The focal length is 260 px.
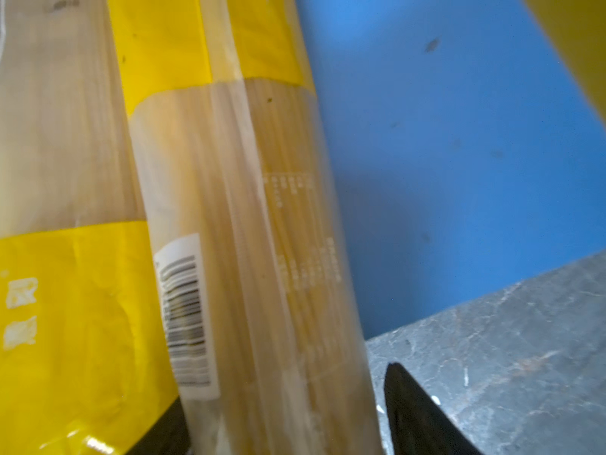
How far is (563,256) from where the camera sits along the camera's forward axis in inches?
3.45

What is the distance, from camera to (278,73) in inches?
3.48

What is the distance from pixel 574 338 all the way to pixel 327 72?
0.263 m

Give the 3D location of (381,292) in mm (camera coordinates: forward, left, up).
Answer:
(102, -32, -25)

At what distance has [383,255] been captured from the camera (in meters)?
0.103

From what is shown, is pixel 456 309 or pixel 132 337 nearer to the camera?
pixel 132 337

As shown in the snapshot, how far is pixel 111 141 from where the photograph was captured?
0.114 metres

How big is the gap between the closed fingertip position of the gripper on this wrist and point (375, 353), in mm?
166

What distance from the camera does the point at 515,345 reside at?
0.206 m

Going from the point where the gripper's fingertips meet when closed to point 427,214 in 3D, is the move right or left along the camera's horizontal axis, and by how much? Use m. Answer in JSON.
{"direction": "right", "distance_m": 0.049}

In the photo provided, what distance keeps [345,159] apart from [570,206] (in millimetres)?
81

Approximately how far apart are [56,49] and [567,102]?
214 millimetres

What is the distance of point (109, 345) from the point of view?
96 millimetres

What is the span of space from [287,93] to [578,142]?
0.340 feet

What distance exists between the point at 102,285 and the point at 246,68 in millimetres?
93

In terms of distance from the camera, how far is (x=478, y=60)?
0.326ft

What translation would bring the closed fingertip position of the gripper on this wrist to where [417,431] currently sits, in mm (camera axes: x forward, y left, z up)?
(-26, -31, -1)

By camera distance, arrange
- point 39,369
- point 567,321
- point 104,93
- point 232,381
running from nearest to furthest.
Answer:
point 232,381 < point 39,369 < point 104,93 < point 567,321

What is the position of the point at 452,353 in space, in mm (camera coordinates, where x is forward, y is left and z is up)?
(218, -129, -102)

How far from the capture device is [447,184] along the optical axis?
0.324ft

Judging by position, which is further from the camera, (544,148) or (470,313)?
(470,313)

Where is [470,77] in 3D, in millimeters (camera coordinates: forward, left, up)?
(100, -66, 56)

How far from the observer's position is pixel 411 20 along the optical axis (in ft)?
0.351

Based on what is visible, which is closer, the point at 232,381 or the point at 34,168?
the point at 232,381

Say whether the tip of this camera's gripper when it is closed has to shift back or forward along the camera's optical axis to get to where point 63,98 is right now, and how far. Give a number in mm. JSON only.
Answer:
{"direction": "forward", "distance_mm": 21}

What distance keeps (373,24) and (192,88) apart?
0.272 ft

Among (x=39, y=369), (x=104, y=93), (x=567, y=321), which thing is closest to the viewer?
(x=39, y=369)
